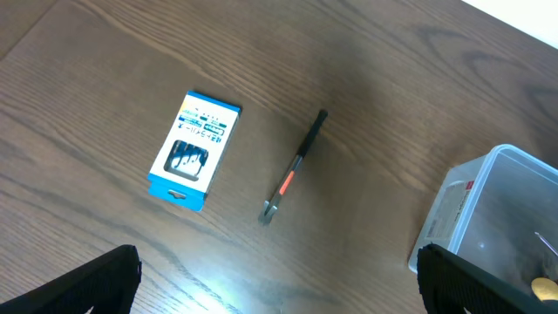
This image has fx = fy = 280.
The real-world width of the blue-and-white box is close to 77 millimetres.
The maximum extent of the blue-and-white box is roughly 149 millimetres.
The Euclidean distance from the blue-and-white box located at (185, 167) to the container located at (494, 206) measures 445 millimetres.
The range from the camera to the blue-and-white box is 377 millimetres.
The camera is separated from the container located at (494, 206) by 410 millimetres.
